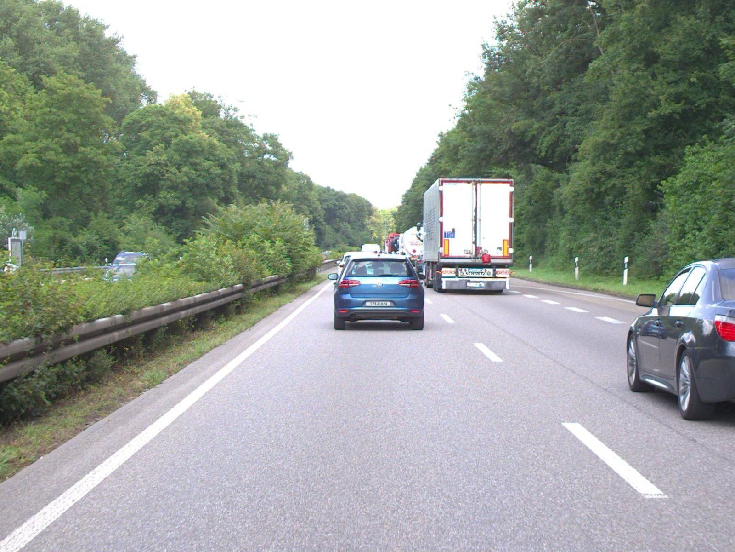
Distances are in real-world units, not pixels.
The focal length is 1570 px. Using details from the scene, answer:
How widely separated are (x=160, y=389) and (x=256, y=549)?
357 inches

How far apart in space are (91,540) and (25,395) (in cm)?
492

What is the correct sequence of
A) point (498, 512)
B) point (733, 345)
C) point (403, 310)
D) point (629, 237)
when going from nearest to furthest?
point (498, 512) < point (733, 345) < point (403, 310) < point (629, 237)

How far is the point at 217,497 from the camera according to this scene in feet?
31.4

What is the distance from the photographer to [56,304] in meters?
13.9

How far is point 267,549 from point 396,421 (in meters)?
5.89

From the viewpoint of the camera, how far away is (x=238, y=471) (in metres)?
10.7

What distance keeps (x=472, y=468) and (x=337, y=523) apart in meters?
2.40

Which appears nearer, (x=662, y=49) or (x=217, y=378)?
(x=217, y=378)

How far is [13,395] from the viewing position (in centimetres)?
1284

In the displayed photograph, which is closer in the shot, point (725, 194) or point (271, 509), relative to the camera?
point (271, 509)

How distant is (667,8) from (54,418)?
5773cm

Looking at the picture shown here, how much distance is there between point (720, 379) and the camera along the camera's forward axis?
520 inches

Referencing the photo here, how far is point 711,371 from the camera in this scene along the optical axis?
528 inches

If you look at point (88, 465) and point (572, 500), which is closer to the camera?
point (572, 500)

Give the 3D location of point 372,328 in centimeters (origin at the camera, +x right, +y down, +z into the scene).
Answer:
(10, 99, 2983)

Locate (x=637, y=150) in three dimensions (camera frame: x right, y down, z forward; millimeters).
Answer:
(10830, -4974, 62915)

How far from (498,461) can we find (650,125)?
2051 inches

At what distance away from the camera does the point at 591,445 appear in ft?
39.9

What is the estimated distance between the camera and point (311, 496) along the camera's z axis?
967cm

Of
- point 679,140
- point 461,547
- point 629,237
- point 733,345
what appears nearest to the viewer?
point 461,547

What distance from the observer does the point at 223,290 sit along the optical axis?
28.1 meters

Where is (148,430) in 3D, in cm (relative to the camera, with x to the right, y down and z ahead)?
(-181, 127, 1305)
